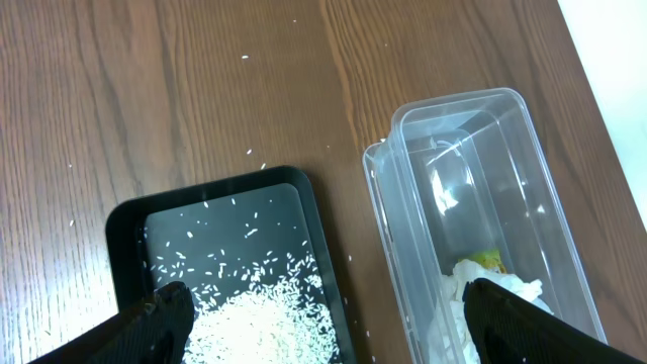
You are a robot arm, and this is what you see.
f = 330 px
Estimate depth: the black tray at column 152, row 220. [metres]
0.325 metres

left/right distance from the fingertips to the black tray at column 152, row 220
[metres]
Left 0.172 metres

